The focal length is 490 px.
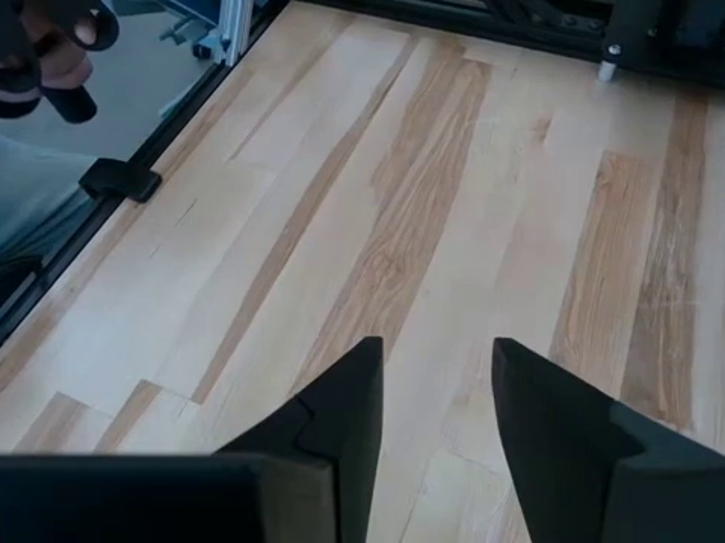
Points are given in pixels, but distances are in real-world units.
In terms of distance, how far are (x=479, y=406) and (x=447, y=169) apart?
0.581 feet

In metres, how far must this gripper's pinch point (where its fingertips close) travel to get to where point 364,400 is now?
0.035

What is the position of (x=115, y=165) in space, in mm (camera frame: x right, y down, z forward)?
(-188, -81, 384)

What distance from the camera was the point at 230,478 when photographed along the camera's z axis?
0.116ft

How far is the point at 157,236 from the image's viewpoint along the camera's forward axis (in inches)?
14.00

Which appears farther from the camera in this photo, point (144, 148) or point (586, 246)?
point (144, 148)

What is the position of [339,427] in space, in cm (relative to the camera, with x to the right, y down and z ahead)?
(-0.3, 2.1, 6.6)

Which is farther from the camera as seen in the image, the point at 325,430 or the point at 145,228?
the point at 145,228

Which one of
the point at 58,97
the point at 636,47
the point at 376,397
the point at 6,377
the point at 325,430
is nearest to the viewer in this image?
the point at 325,430

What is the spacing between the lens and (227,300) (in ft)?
1.063

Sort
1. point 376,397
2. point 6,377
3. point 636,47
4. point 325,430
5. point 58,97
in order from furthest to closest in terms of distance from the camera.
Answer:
point 636,47
point 58,97
point 6,377
point 376,397
point 325,430

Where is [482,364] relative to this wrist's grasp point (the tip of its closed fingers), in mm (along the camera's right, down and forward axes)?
(54, 36, 177)

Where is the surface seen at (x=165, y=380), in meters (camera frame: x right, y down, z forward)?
(-0.117, 0.066, 0.300)

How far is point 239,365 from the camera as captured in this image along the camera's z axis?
0.300 metres

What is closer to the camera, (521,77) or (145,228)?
(145,228)

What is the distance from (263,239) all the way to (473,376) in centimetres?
17.0

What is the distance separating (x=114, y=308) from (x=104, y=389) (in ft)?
0.181

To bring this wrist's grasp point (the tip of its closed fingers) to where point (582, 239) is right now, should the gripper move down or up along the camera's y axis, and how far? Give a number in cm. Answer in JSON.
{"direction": "up", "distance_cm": 4.1}

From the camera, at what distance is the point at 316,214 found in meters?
0.353

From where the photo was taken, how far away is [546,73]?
40.7 cm

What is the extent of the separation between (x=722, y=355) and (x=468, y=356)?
0.488 feet

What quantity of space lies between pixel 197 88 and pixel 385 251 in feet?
0.772

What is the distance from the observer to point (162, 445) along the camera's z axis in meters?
0.280

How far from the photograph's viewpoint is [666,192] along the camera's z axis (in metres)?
0.334

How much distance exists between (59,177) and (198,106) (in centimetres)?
43.0

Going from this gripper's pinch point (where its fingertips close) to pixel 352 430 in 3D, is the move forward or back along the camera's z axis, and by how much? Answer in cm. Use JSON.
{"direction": "back", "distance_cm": 4.0}

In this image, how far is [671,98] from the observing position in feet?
1.246
